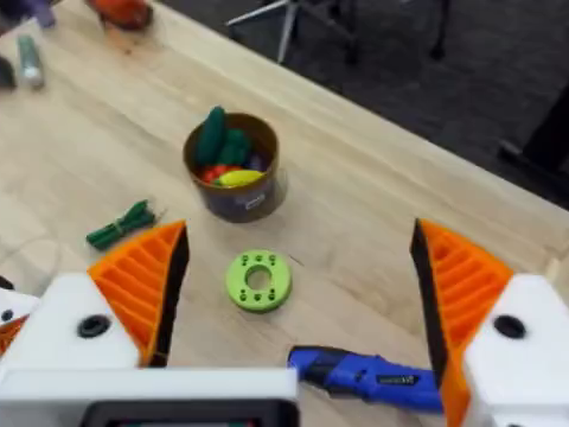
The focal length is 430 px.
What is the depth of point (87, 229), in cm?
66.3
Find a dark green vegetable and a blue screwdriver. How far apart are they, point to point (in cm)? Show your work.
Dark green vegetable: at (122, 225), depth ≈ 64.3 cm
Blue screwdriver: at (363, 370), depth ≈ 50.9 cm
Offset across the image ≈ 37.2 cm
Depth offset = 64.3 − 50.9 = 13.4 cm
Distance = √(offset across the image² + depth offset²) = √(37.2² + 13.4²) = 39.5 cm
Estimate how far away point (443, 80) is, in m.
2.147
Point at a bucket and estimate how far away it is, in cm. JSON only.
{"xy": [232, 167], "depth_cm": 65.0}
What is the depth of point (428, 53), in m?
2.252
